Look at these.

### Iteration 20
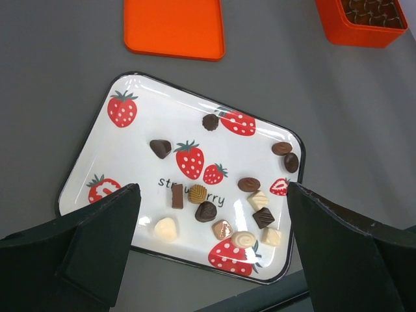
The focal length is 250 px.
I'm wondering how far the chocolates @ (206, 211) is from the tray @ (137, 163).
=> Roughly 12.7 cm in a straight line.
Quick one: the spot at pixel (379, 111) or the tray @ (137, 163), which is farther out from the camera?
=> The spot at pixel (379, 111), I'd say.
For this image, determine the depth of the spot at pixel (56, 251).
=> About 7.2 cm.
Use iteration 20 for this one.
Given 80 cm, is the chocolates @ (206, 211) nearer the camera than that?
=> Yes.
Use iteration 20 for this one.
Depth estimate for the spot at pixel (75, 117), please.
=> Roughly 38.4 cm.

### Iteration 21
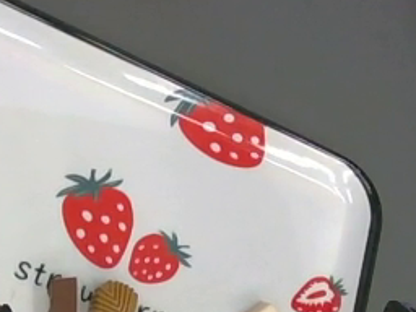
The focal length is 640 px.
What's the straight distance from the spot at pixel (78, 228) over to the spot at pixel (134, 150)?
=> Approximately 6.7 cm.
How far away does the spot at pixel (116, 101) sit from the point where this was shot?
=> 43.7 cm from the camera.
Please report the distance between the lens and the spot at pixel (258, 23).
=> Approximately 51.3 cm.

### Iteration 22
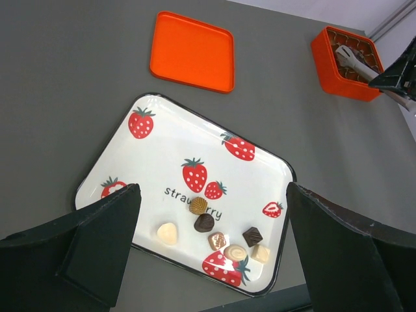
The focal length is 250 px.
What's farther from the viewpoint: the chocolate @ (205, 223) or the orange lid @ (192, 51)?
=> The orange lid is deeper.
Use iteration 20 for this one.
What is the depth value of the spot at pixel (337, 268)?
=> Looks like 8.9 cm.

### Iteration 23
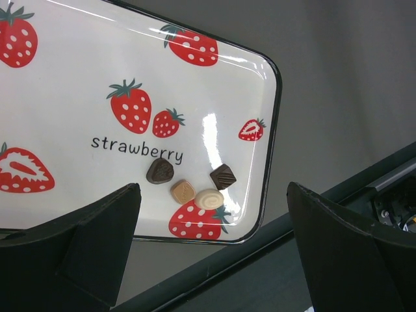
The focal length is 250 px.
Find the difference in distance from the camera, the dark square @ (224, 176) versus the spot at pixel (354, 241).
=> The dark square @ (224, 176) is 25.8 cm farther back.
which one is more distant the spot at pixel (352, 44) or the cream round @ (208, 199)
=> The spot at pixel (352, 44) is more distant.
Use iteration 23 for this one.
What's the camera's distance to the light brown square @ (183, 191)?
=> The light brown square @ (183, 191) sits about 31.6 cm away.
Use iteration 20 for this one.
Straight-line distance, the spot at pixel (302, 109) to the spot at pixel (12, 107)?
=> Around 48.9 cm.
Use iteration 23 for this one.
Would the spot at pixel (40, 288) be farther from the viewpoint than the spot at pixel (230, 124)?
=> No.
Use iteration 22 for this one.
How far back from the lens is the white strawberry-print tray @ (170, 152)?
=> Its depth is about 45.8 cm.
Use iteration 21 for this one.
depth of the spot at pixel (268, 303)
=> That's 42.5 cm.
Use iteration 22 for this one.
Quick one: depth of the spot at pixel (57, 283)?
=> Close to 7.2 cm.
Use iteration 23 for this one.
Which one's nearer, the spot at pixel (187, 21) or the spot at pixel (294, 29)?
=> I'd say the spot at pixel (187, 21).
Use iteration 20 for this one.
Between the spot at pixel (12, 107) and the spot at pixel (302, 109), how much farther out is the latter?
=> Something like 13.8 cm.
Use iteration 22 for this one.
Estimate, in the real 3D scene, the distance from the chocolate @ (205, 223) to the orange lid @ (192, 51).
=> They're about 37.6 cm apart.
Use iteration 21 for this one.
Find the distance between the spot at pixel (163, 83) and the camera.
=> Around 44.9 cm.
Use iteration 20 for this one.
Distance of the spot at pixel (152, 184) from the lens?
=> That's 38.4 cm.
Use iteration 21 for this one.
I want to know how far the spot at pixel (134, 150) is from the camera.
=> Maybe 42.9 cm.
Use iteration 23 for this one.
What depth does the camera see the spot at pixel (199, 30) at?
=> Roughly 32.3 cm.
